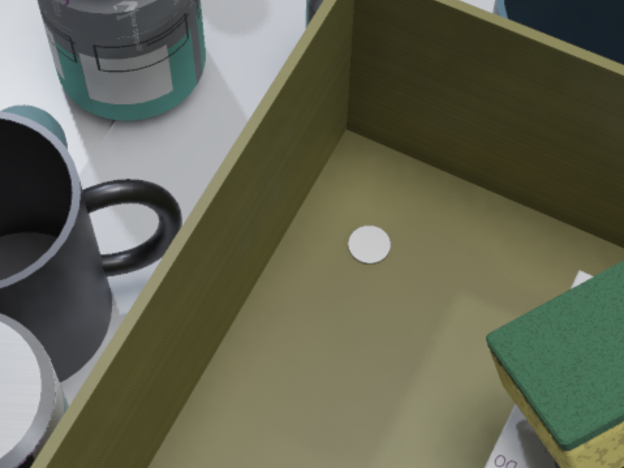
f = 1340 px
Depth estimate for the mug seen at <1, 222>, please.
~59.8cm
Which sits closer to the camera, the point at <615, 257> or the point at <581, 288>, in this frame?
the point at <581, 288>
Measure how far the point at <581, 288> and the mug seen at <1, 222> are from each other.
~25.8cm
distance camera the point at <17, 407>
~44.4cm
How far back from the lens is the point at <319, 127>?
~58.8cm
